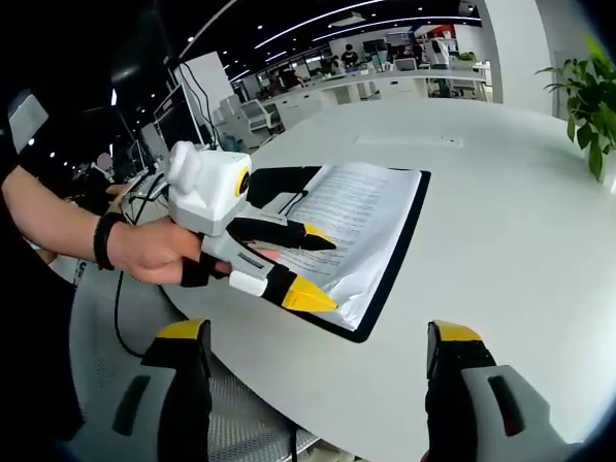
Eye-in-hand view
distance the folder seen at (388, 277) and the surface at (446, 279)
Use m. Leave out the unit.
0.067

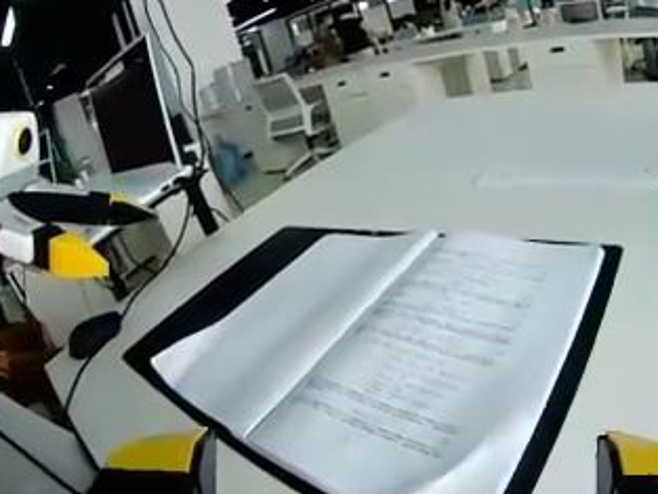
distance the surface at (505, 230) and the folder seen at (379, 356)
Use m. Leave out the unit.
0.222

